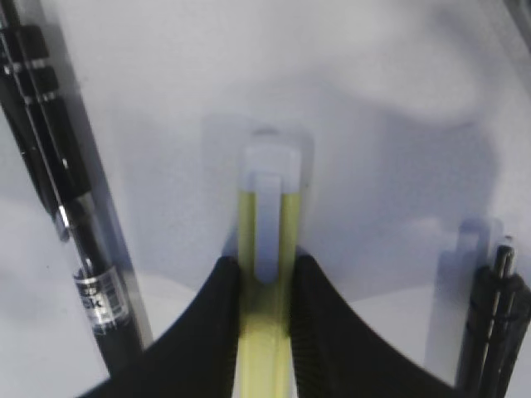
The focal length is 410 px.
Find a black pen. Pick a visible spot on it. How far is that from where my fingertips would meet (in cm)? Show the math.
Where the fingertips would meet: at (263, 268), depth ≈ 12.1 cm
Black pen: at (34, 107), depth ≈ 9.8 cm
Ahead = object depth − fingertip depth = 9.8 − 12.1 = -2.3 cm
Right of the fingertips ≈ -5.4 cm
Down from the fingertips ≈ -4.3 cm
Distance = √(ahead² + right² + down²) = √((-2.3)² + (-5.4)² + (-4.3)²) = 7.3 cm
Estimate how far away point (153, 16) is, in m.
0.096
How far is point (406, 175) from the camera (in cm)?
10.5
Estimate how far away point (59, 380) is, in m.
0.147
